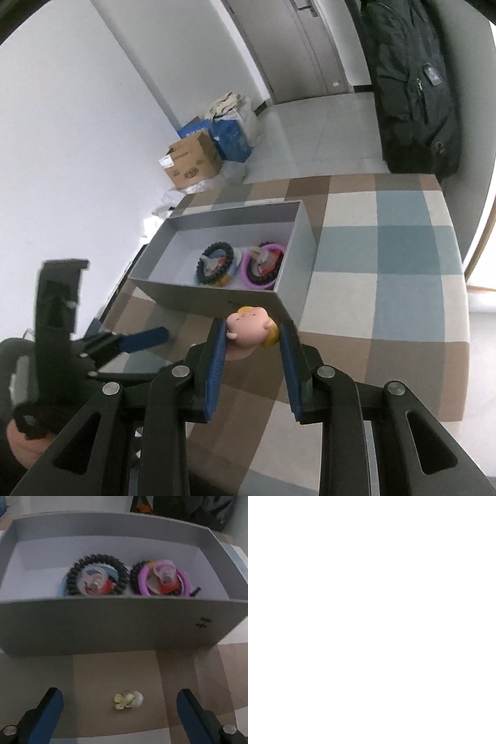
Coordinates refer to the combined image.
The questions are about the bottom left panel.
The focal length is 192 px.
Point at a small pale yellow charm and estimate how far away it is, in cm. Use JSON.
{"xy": [128, 701], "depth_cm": 12.3}
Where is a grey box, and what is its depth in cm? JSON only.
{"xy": [107, 627], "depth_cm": 11.1}
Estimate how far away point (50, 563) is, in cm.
16.6
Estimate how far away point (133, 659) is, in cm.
14.4
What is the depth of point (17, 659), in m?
0.13
